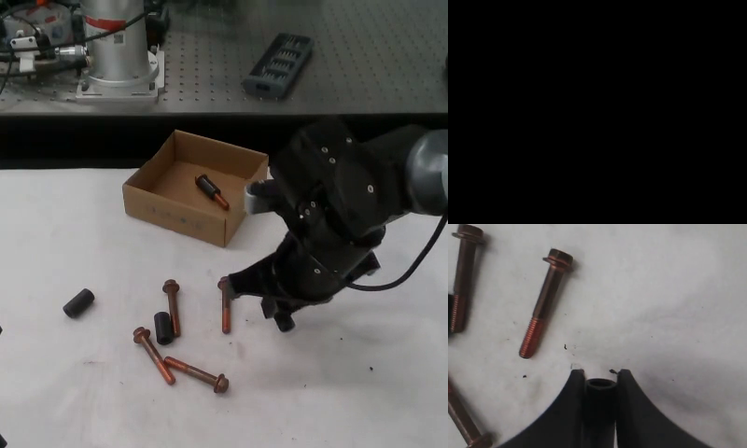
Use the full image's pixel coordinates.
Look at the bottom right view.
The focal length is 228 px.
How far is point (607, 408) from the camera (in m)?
0.102
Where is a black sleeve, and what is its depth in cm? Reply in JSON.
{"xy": [599, 401], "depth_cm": 10.1}
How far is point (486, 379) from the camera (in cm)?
16.9
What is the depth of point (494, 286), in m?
0.167
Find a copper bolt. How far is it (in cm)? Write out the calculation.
Position in the image: (546, 301)
Edge pixels: (519, 354), (561, 251)
Apparent span = √((561 - 519)² + (354 - 251)²) = 111 px
Physical span ≈ 7.5 cm
Distance = focal length × physical span / apparent span = 228 × 7.5 / 111 = 15.4 cm
